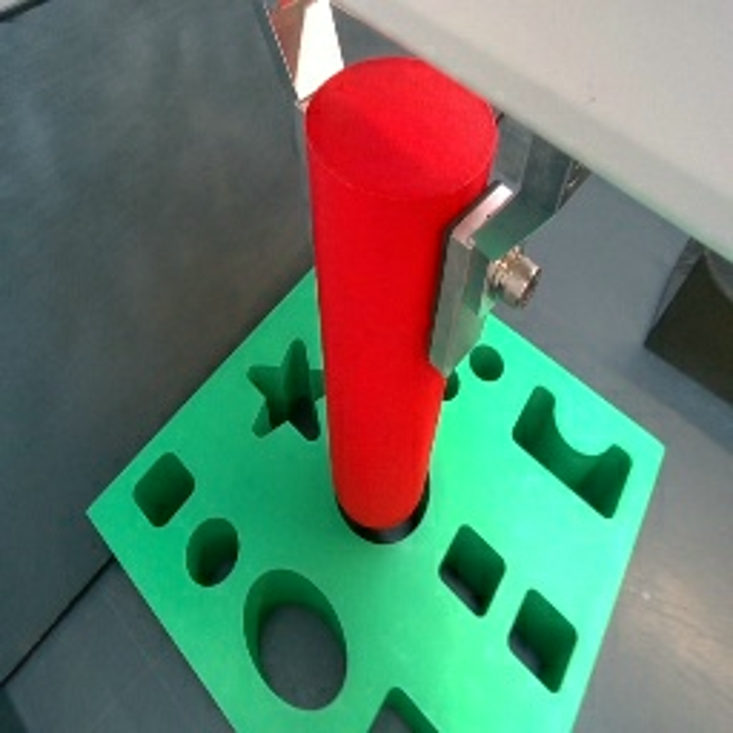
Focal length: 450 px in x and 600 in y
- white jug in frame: no
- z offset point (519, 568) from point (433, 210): 10.7 centimetres
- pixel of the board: (173, 562)
